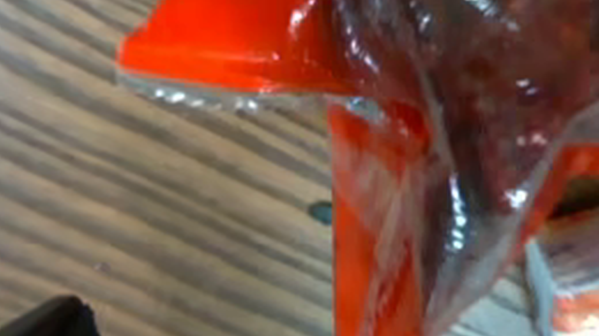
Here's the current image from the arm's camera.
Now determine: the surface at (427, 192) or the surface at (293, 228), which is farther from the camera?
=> The surface at (293, 228).
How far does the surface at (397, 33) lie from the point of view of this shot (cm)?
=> 10.4 centimeters.
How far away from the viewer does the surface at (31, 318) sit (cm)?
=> 9.4 centimeters.
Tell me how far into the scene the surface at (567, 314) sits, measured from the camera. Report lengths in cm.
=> 15.9 centimeters.
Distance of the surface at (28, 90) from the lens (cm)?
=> 15.6 centimeters.
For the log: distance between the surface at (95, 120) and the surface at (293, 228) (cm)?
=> 5.0 centimeters.
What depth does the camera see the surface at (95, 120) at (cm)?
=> 16.0 centimeters.
